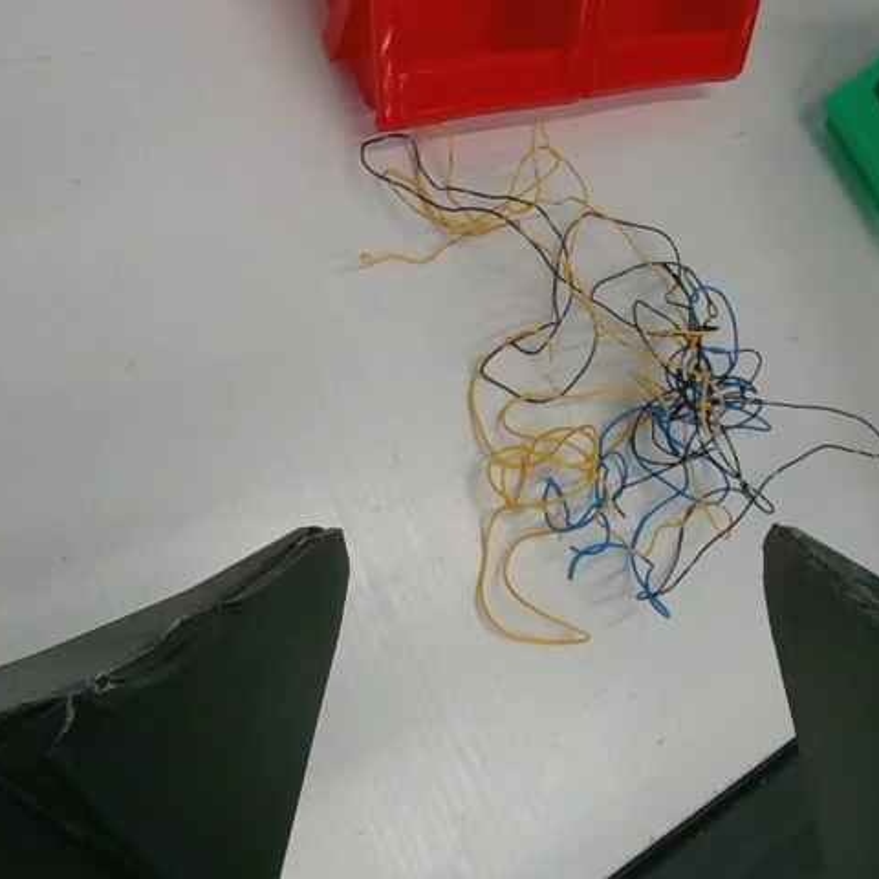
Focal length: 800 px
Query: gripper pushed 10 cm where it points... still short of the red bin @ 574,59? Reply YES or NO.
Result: YES
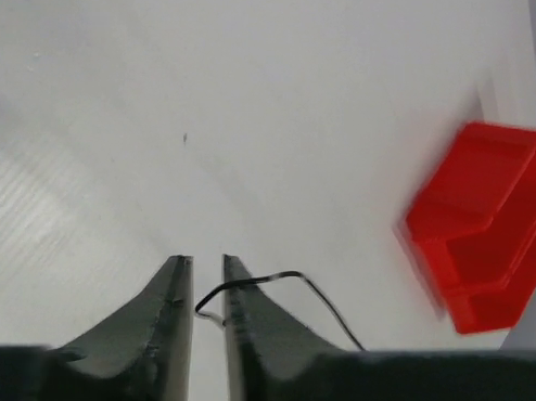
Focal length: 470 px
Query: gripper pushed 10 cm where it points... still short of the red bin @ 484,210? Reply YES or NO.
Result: YES
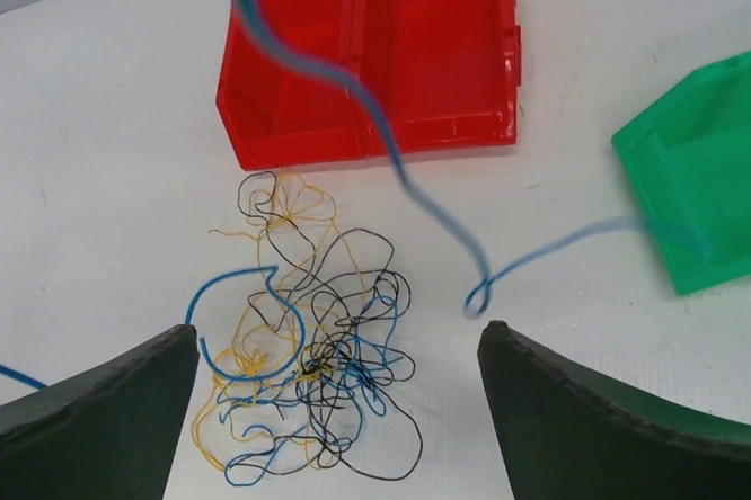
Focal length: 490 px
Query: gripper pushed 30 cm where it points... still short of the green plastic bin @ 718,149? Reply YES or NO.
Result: NO
